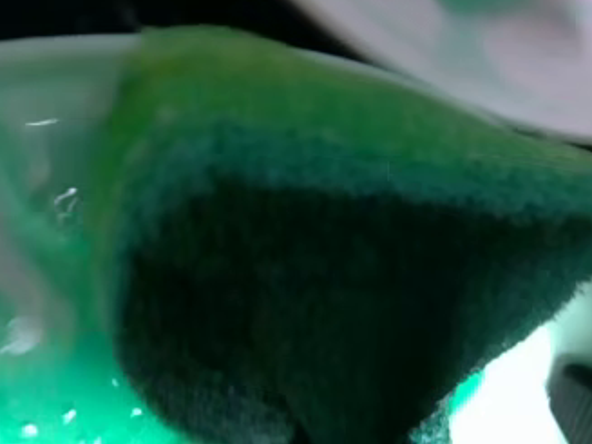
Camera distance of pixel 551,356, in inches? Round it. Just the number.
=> 5
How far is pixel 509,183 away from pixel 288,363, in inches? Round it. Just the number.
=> 2
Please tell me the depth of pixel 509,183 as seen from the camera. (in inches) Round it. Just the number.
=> 4
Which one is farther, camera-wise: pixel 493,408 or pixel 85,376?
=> pixel 493,408
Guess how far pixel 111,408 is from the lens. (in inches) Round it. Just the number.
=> 4
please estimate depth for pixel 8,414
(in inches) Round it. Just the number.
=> 4
